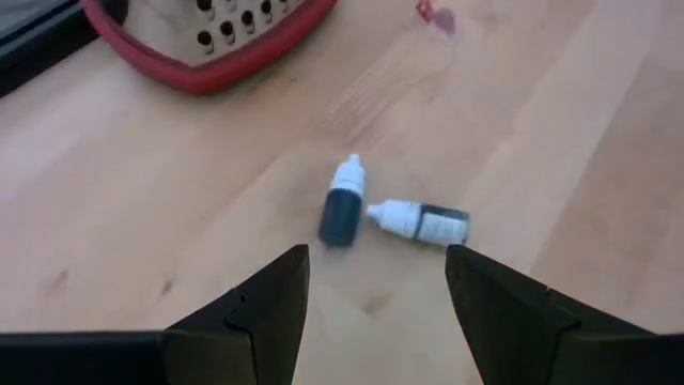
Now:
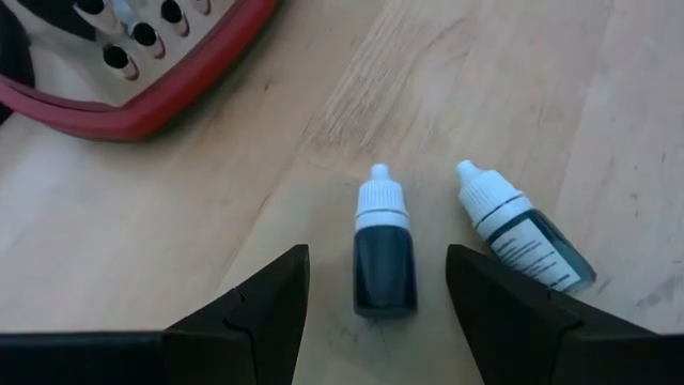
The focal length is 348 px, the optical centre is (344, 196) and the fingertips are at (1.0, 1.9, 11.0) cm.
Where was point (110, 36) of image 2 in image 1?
[206, 25]
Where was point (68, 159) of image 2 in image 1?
[127, 94]
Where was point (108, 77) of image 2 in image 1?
[193, 47]
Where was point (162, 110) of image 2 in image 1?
[218, 78]
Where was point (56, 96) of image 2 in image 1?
[141, 43]
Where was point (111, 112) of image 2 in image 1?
[184, 70]
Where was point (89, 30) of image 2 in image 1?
[195, 18]
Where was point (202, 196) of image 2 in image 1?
[225, 147]
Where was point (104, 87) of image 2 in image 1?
[187, 52]
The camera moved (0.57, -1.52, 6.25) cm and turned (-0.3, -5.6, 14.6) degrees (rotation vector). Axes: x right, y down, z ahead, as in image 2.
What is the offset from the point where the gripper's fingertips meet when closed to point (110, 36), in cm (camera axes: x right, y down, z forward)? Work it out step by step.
Match in image 1: (206, 25)
Lens distortion: small
Corrected for the turn = (206, 25) rotated by (0.3, 5.6, -14.6) degrees = (207, 64)
Disparity in x = 207 - 110 = 97 px
Pixels from centre = 207 - 344 = -137 px
Depth = (focal length * move right - pixels from centre * move ahead) / disparity = (348 * 0.57 - (-137) * 6.25) / 97 = (198.36 - (-856.25)) / 97 = 1054.61 / 97 = 10.9 cm
Right of the camera = (x - centre x) * depth / focal length = (110 - 344) * 10.9 / 348 = -7.3 cm
Down from the camera = (y - centre y) * depth / focal length = (36 - 196) * 10.9 / 348 = -5.0 cm
From the fingertips = (right, down, depth) - fingertips = (-7.3, -5.0, 10.9) - (1.0, 1.9, 11.0) = (-8.3, -6.9, -0.1) cm
Between the fingers? no
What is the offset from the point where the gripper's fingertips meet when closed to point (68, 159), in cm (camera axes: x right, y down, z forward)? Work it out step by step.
Match in image 1: (127, 94)
Lens distortion: small
Corrected for the turn = (127, 94) rotated by (0.3, 5.6, -14.6) degrees = (154, 148)
Disparity in x = 154 - 68 = 86 px
Pixels from centre = 154 - 344 = -190 px
Depth = (focal length * move right - pixels from centre * move ahead) / disparity = (348 * 0.57 - (-190) * 6.25) / 86 = (198.36 - (-1187.5)) / 86 = 1385.86 / 86 = 16.1 cm
Right of the camera: about -13.0 cm
Down from the camera: about -1.7 cm
From the fingertips = (right, down, depth) - fingertips = (-13.0, -1.7, 16.1) - (1.0, 1.9, 11.0) = (-14.0, -3.6, 5.1) cm
Between the fingers? no
